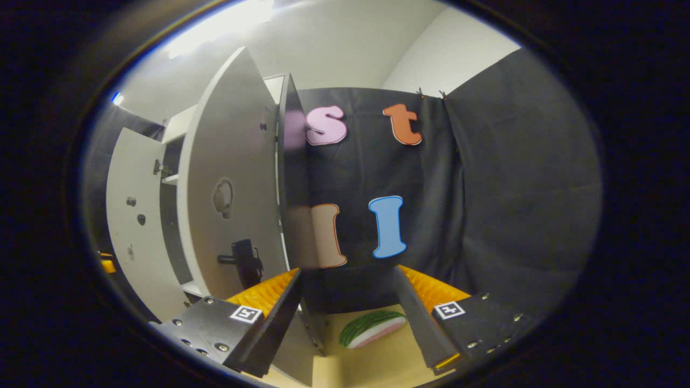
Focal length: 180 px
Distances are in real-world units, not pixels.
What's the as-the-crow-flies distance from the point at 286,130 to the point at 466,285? My estimate is 116.2 centimeters.
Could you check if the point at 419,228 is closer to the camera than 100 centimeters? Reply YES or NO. YES
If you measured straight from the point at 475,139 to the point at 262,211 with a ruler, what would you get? 97.7 centimeters or so.
